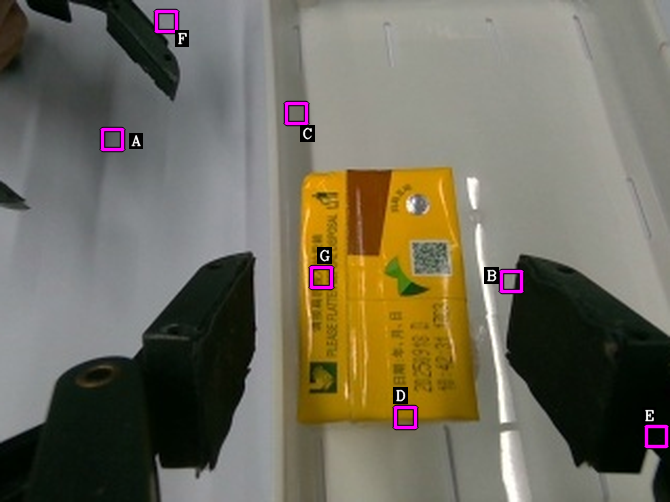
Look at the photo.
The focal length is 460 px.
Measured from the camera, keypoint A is 26 centimetres away.
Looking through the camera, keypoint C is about 26 centimetres away.
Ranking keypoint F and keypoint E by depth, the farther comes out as keypoint F.
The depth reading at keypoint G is 11 centimetres.
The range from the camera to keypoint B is 22 centimetres.
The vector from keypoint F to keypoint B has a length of 26 centimetres.
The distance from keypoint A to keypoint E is 27 centimetres.
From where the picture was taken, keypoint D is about 10 centimetres away.
